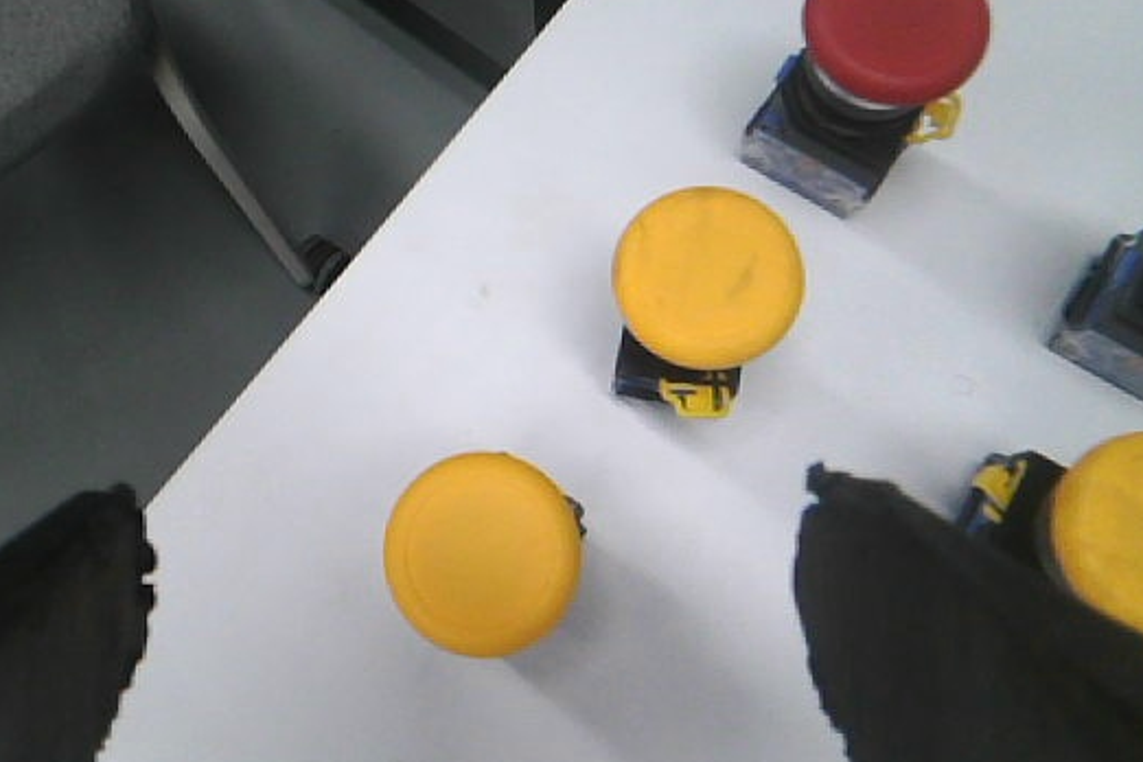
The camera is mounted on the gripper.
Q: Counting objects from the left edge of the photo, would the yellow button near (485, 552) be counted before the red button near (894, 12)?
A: Yes.
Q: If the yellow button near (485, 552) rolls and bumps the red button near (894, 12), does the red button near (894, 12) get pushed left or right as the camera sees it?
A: Right.
